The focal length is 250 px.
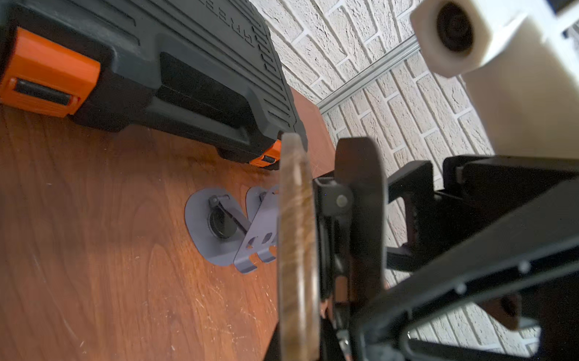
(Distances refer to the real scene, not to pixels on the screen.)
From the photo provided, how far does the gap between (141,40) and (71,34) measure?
43 mm

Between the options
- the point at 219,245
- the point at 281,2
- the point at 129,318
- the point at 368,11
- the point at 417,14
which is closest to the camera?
the point at 417,14

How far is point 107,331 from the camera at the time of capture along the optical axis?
16.9cm

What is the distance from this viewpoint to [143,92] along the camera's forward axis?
18.8 centimetres

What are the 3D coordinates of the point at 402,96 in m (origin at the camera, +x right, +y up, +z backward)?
(0.345, 0.238, -0.736)

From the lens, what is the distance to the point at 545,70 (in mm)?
81

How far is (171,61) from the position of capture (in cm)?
21.9

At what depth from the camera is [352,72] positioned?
0.76 meters

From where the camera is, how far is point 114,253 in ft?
0.62

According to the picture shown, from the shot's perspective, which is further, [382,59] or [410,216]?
[382,59]

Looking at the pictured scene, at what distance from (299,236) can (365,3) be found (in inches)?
25.40

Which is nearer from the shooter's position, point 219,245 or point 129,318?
point 129,318

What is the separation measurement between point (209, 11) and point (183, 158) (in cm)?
16.1

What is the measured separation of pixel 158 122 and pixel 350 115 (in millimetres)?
690

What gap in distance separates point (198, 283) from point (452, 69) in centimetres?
24.1

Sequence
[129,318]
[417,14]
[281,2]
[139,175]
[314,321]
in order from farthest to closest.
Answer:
[281,2] → [139,175] → [129,318] → [417,14] → [314,321]

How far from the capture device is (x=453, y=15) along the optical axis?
0.09 m

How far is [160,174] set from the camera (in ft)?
0.82

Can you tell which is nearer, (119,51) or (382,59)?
(119,51)

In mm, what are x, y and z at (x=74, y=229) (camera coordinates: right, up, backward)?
(-147, -32, -178)

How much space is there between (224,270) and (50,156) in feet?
0.53

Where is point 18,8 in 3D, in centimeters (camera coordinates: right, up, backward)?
(-13.4, 8.0, -13.4)

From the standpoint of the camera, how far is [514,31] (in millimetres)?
82
